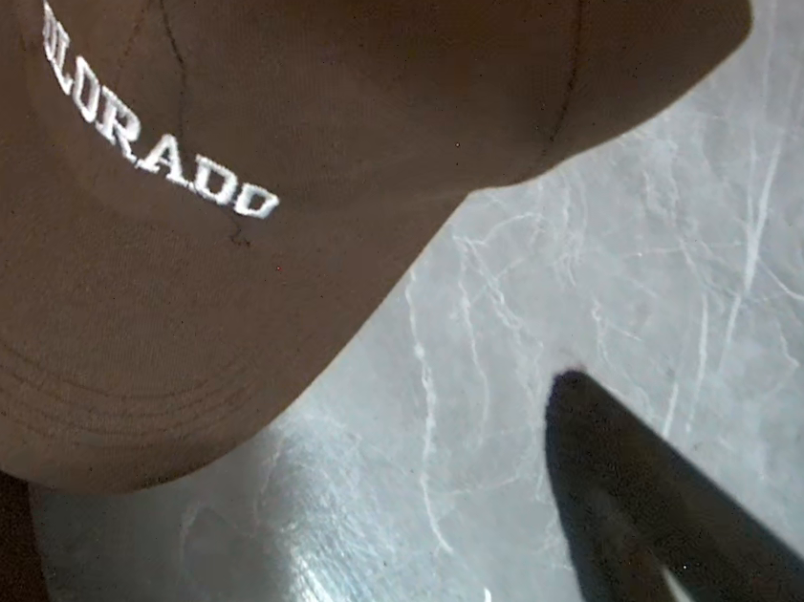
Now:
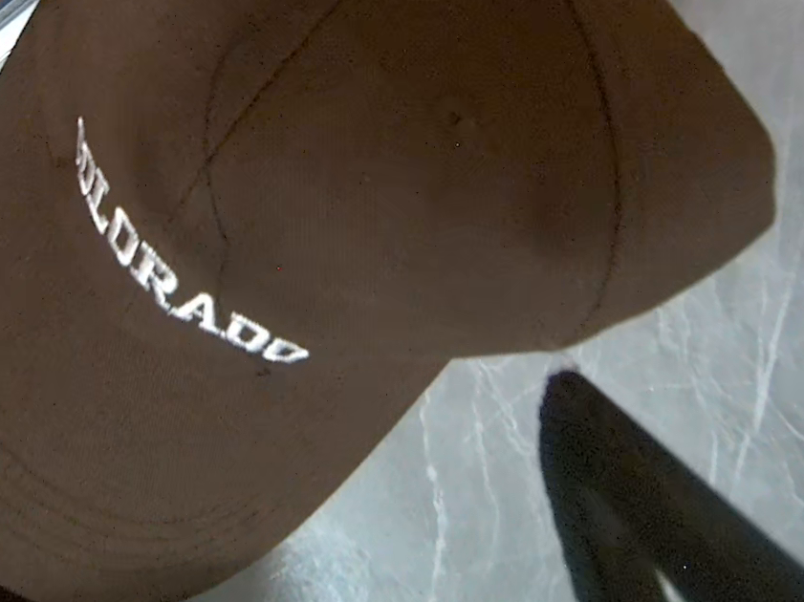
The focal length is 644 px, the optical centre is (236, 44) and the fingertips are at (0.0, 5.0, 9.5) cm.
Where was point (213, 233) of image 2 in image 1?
[168, 57]
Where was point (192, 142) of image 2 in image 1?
out of view
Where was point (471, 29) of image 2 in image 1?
out of view
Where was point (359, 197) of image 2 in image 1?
[316, 4]
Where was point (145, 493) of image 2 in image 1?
[129, 371]
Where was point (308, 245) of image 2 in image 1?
[265, 59]
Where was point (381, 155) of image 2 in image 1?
out of view
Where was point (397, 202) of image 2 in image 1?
[354, 5]
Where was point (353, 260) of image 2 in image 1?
[312, 74]
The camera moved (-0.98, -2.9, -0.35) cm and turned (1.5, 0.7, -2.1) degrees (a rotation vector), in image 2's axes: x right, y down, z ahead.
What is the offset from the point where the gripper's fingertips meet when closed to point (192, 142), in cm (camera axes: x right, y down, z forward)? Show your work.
In image 1: out of view, so can't triangulate
Depth by eye ~ 12.3 cm
Right of the camera = (x - centre x) * depth / focal length = (192 - 236) * 12.3 / 644 = -0.8 cm
Down from the camera = (y - centre y) * depth / focal length = (142 - 44) * 12.3 / 644 = 1.9 cm
Offset = (right, down, depth) - fingertips = (-0.8, 1.9, 12.3) - (0.0, 5.0, 9.5) = (-0.8, -3.1, 2.8) cm
Between the fingers? no
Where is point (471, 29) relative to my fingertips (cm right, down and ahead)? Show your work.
In image 1: out of view, so can't triangulate
Depth by eye ~ 11.7 cm
Right of the camera = (x - centre x) * depth / focal length = (471 - 236) * 11.7 / 644 = 4.3 cm
Down from the camera = (y - centre y) * depth / focal length = (29 - 44) * 11.7 / 644 = -0.3 cm
Offset = (right, down, depth) - fingertips = (4.3, -0.3, 11.7) - (0.0, 5.0, 9.5) = (4.3, -5.3, 2.2) cm
Between the fingers? no
